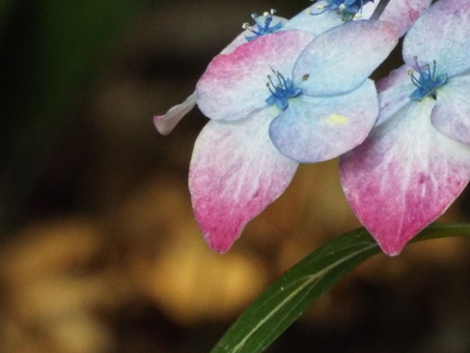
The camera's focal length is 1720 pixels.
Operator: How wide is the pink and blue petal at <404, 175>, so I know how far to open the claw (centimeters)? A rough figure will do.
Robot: My estimate is 2cm.
